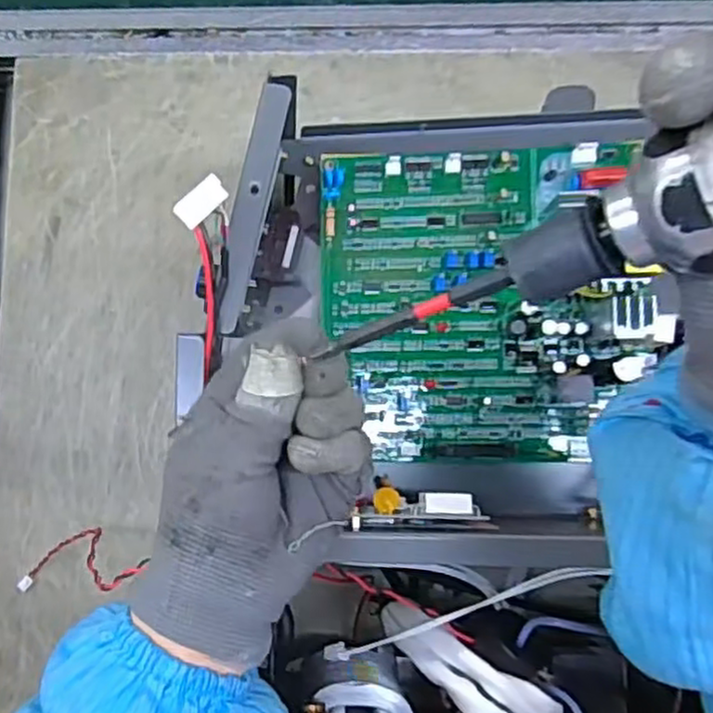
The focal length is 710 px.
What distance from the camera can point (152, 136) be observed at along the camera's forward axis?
0.62 m

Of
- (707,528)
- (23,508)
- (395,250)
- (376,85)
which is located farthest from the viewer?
(376,85)

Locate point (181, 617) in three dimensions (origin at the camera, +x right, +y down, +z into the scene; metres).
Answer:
(-0.072, 0.106, 0.274)

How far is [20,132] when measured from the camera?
0.61m

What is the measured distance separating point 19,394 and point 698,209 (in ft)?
1.77

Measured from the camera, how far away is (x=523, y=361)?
444 mm

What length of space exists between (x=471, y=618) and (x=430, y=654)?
0.03 m

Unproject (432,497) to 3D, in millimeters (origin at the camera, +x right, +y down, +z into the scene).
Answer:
(34, 73, 381)

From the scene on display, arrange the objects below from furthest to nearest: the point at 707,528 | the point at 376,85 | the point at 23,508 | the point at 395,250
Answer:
1. the point at 376,85
2. the point at 23,508
3. the point at 395,250
4. the point at 707,528

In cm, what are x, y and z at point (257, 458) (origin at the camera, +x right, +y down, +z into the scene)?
(-4.0, 4.0, 27.4)

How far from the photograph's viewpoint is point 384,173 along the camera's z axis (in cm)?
44.3

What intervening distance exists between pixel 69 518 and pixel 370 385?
31.2 centimetres

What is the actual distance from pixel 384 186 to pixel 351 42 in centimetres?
27.2

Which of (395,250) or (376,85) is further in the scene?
(376,85)

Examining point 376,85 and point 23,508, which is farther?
point 376,85

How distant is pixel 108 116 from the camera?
61.4cm

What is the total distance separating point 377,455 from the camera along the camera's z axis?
1.401 ft

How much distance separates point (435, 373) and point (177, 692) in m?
0.24

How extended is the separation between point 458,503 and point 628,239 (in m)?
0.20

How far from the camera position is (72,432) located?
58.0 cm

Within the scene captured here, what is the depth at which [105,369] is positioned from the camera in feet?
1.94

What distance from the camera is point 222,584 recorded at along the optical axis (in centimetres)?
27.4
